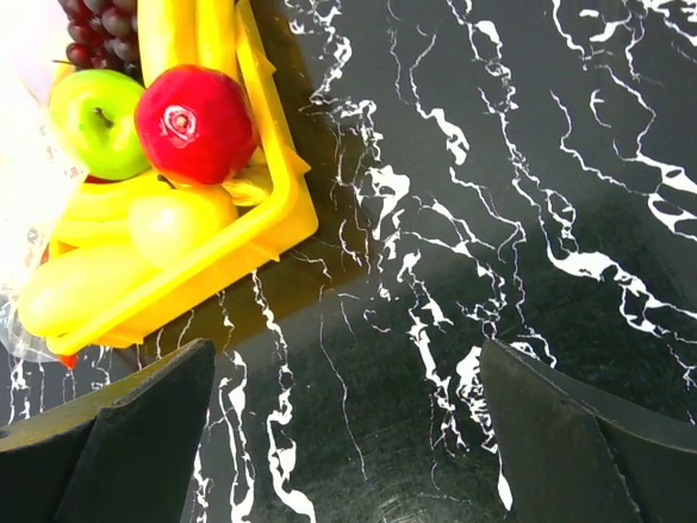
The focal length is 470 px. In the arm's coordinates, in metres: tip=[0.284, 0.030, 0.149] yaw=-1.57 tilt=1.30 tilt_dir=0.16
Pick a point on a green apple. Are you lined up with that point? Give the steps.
Green apple: pixel (93, 101)
Where the gripper would land if lowered straight down: (471, 406)
Error right in the picture ≈ -0.214 m
Error up in the picture ≈ 0.216 m
Picture right, in the arm's axes = (cos(yaw), sin(yaw)) = (cos(-1.57), sin(-1.57)) = (0.001, -1.000)
Picture up, in the arm's axes = (-sin(yaw), cos(yaw)) = (1.000, 0.001)
Move = error right × picture right + error up × picture up = -0.214 × (0.001, -1.000) + 0.216 × (1.000, 0.001) = (0.216, 0.214) m
Target = tip + move = (0.284, 0.030) + (0.216, 0.214) = (0.500, 0.244) m
Distance to move = √(0.216² + 0.214²) = 0.304 m
Lined up (within 0.02 m)? 0.304 ≥ 0.02, so no
